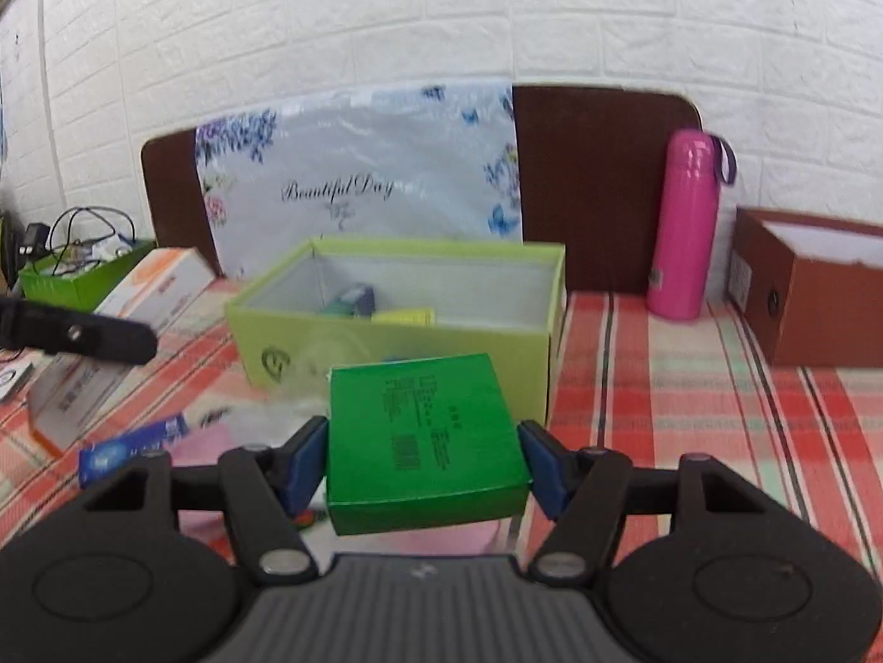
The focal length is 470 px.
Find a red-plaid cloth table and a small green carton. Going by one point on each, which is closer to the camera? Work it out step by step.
Red-plaid cloth table: at (707, 409), depth ≈ 32.8 cm
Small green carton: at (421, 441), depth ≈ 12.5 cm
Comparison: 12.5 < 32.8
Answer: small green carton
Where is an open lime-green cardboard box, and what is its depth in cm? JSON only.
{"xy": [396, 346], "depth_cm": 34.6}
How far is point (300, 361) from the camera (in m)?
0.390
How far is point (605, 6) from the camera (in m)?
0.419
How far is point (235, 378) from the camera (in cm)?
45.0
